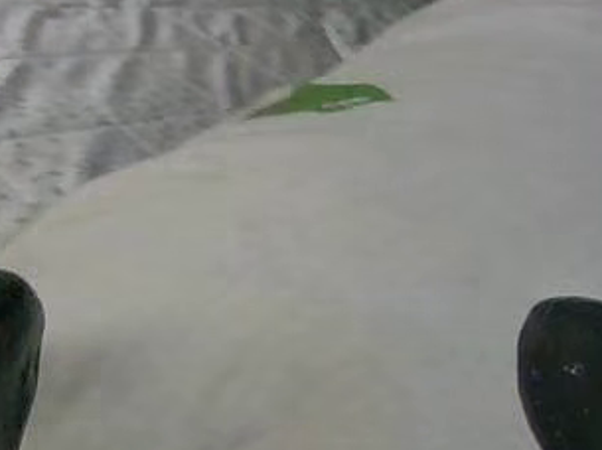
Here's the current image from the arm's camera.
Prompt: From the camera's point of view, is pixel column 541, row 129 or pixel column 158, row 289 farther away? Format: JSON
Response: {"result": "pixel column 541, row 129"}

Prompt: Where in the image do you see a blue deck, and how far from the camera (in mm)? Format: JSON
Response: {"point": null, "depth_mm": null}

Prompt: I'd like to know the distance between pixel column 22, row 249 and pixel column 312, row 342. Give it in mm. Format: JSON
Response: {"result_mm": 96}

